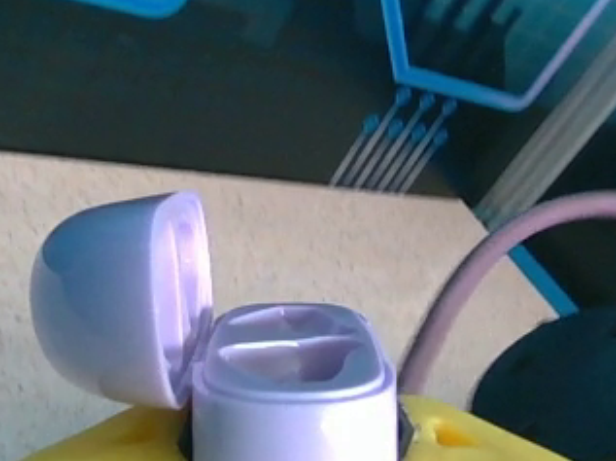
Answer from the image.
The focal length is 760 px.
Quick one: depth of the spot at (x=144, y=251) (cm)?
7

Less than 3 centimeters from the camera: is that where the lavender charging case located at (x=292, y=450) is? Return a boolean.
False

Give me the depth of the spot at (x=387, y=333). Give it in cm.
67

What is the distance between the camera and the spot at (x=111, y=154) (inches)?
25

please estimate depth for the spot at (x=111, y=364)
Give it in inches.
3

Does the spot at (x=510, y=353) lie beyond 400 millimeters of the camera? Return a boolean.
False

